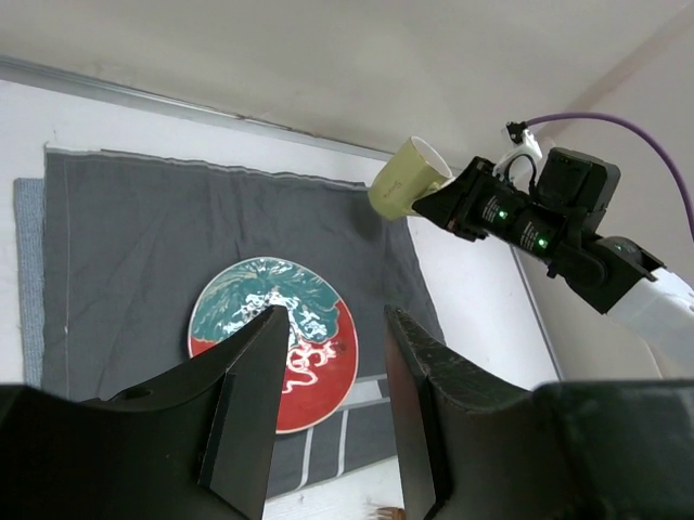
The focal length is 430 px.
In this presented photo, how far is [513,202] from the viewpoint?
1.584 ft

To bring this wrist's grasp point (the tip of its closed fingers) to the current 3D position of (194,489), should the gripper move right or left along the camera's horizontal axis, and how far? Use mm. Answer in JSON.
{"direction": "left", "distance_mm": 19}

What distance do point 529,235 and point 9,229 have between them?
0.546 metres

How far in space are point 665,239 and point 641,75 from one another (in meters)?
0.300

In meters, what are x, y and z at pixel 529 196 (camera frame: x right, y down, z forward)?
(0.200, -0.078, 0.471)

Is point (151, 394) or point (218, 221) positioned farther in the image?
point (218, 221)

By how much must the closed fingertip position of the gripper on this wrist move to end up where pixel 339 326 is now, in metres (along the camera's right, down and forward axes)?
(-0.008, 0.065, 0.422)

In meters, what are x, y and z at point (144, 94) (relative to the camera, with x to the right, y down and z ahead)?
(-0.283, -0.236, 0.579)

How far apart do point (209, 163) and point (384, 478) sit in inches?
18.87

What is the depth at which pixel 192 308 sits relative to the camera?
1.603ft

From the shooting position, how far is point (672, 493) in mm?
29

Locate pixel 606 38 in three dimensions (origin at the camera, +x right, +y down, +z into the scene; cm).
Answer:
(42.9, -38.1, 70.1)

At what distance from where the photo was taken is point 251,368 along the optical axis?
0.096 m

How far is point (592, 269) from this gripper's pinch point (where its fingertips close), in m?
0.355

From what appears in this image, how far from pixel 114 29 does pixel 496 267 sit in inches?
28.70

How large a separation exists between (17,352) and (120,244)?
145mm

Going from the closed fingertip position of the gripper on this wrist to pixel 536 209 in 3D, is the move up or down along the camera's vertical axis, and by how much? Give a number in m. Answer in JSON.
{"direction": "up", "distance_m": 0.078}

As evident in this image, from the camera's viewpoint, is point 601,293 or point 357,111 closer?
point 601,293

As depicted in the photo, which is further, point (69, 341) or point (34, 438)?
point (69, 341)

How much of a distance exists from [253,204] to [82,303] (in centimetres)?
24.6

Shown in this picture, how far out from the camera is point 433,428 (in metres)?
0.063

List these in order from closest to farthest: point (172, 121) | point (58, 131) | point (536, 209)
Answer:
point (536, 209), point (58, 131), point (172, 121)

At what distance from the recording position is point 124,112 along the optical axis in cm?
55.4

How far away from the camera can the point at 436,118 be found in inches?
30.87

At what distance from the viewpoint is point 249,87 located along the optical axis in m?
0.624

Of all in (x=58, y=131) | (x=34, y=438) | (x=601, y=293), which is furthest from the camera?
(x=58, y=131)

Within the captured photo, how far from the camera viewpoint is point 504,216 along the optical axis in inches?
19.12
